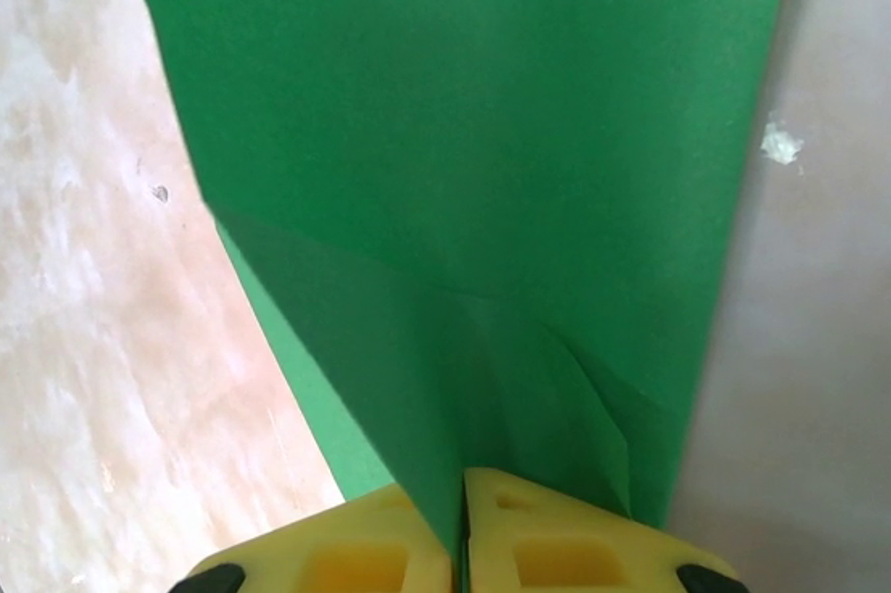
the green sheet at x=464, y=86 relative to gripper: Right: 0.000 m, then up: 0.056 m, then forward: 0.019 m
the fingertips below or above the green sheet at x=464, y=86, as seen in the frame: Below
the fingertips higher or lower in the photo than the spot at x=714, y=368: Lower
